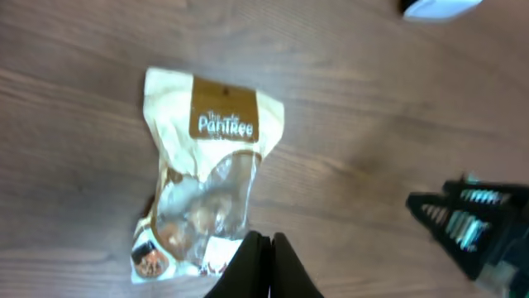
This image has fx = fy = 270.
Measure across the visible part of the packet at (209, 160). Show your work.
Real size ≈ 20.8 cm
Edges: (200, 274), (216, 82)
Apparent size = √((216 − 200)² + (274 − 82)²) = 193 px
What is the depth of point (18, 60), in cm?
24.4
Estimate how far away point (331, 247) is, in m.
0.379
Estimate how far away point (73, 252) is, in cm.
27.9
